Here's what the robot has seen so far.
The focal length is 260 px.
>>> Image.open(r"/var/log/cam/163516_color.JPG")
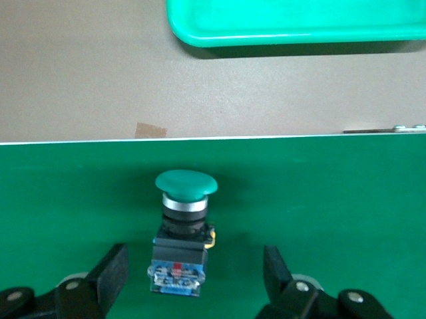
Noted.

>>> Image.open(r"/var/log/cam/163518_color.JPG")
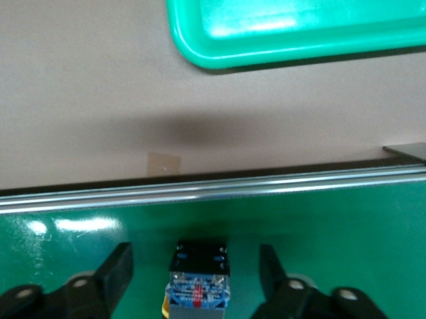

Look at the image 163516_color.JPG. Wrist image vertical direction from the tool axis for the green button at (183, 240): up
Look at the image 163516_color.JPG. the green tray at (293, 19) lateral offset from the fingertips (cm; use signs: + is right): +8
